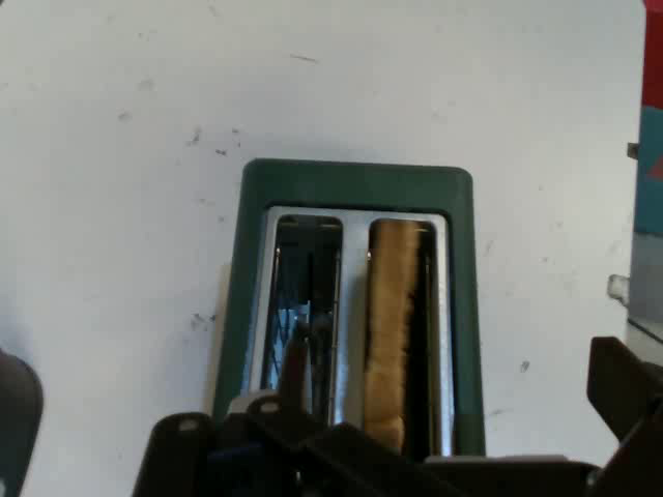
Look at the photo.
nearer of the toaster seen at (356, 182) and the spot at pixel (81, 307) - The toaster seen at (356, 182).
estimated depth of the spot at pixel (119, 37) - 56.6 cm.
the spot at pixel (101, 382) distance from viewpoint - 43.7 cm.
